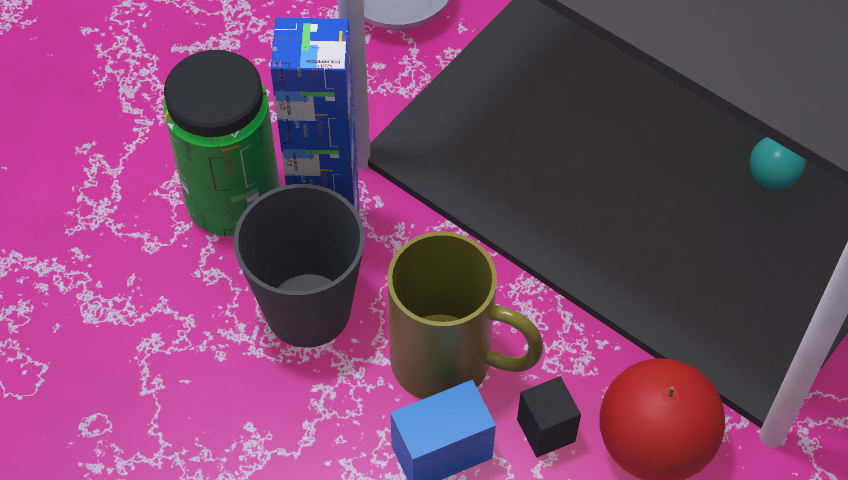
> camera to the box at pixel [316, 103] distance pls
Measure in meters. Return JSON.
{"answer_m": 0.945}
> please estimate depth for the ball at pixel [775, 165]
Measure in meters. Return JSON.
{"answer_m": 1.087}
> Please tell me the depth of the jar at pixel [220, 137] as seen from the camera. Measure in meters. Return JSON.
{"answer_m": 1.001}
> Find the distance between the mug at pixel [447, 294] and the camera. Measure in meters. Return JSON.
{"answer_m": 1.042}
